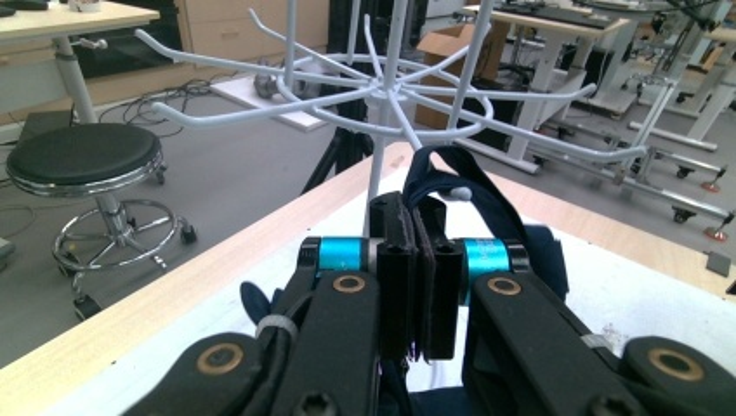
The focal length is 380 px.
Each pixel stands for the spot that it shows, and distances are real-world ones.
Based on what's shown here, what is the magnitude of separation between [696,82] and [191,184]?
13.866 ft

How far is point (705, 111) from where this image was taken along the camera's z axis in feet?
7.839

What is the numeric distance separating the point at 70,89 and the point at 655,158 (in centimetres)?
281.1

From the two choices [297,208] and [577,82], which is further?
[577,82]

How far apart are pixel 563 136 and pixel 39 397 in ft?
8.471

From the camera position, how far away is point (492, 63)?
2.281 metres

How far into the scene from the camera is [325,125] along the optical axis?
218.5cm

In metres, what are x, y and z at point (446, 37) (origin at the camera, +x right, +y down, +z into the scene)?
(0.409, -0.890, 1.951)

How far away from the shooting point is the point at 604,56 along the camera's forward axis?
2.679 metres

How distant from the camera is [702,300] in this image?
1.219 feet

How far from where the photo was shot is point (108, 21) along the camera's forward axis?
3.661 ft

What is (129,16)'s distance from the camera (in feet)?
3.832

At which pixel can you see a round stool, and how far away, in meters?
(82, 160), 0.877 meters

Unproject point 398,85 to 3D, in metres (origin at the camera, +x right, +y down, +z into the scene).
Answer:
(0.014, -0.059, 0.181)

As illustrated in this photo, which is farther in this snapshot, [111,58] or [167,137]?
[111,58]

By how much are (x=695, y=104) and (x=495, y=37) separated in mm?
2133

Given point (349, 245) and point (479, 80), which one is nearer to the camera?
point (349, 245)

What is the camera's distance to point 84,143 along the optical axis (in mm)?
940
